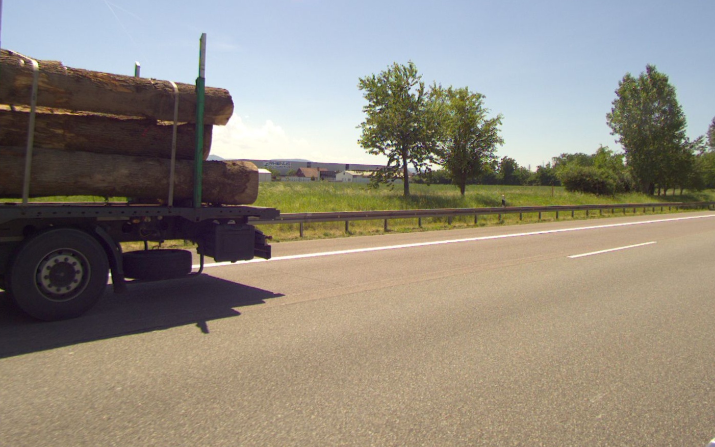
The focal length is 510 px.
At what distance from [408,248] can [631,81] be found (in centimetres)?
5282

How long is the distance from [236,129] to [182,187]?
1.35m

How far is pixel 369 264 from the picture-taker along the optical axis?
10.0 m

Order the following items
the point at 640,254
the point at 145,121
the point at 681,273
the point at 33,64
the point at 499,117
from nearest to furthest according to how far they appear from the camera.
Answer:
the point at 33,64
the point at 145,121
the point at 681,273
the point at 640,254
the point at 499,117

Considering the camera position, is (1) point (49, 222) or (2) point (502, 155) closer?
(1) point (49, 222)

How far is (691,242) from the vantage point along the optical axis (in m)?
15.3

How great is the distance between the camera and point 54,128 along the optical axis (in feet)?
17.5

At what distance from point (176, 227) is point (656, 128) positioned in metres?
59.8

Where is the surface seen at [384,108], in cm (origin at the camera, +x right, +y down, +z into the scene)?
(149, -617, 2820)

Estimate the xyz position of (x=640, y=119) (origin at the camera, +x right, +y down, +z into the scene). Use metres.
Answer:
(28.41, -10.17, 52.72)

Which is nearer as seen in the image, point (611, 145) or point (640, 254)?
point (640, 254)

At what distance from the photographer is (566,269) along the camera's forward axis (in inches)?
387

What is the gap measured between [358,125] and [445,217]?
274 inches

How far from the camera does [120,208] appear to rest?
6.01 metres

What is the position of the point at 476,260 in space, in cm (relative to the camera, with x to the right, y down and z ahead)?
(247, 73, 1085)

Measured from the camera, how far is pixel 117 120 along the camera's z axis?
625cm

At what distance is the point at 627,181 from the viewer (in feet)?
175

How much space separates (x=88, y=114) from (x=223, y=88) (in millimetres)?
1915

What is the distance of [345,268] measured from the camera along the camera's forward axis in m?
9.46

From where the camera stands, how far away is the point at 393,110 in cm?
2777

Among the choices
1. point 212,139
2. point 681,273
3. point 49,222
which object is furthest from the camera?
point 681,273

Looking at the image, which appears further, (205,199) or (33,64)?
(205,199)

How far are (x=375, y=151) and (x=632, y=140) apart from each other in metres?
37.6
